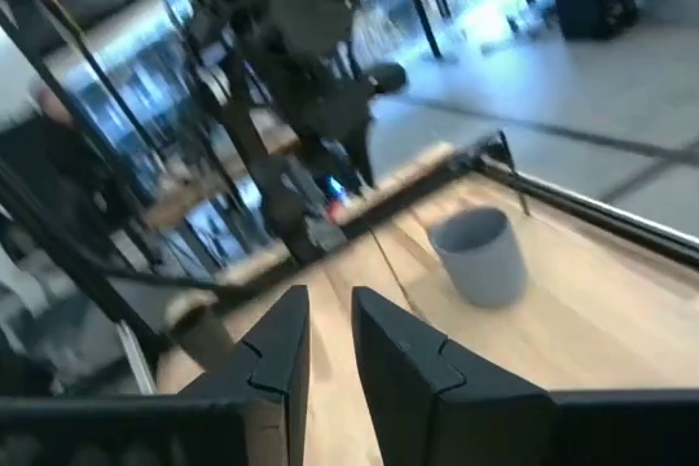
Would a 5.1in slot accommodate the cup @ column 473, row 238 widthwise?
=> yep
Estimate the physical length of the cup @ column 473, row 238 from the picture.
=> approximately 4.6in
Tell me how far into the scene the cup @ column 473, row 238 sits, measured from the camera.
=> approximately 20.2in
